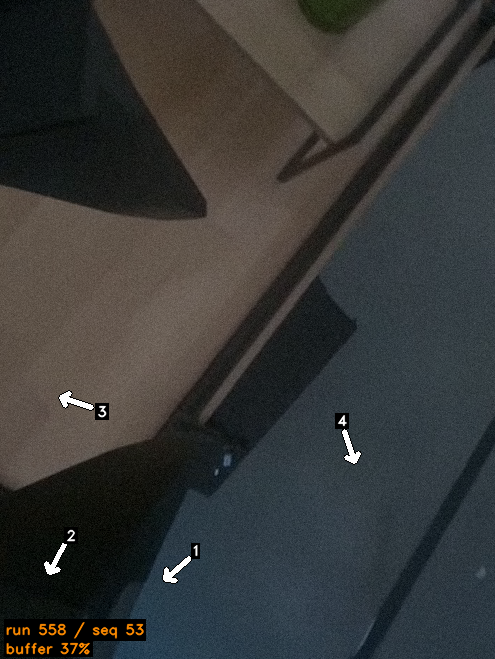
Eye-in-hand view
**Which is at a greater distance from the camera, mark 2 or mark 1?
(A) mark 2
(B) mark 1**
(B)

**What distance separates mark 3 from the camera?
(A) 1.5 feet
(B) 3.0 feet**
(A)

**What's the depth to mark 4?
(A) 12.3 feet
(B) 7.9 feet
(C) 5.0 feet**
(C)

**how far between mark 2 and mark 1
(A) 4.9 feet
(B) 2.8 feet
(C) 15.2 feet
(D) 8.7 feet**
(A)

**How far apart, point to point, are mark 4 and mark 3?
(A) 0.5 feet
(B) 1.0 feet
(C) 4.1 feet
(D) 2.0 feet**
(C)

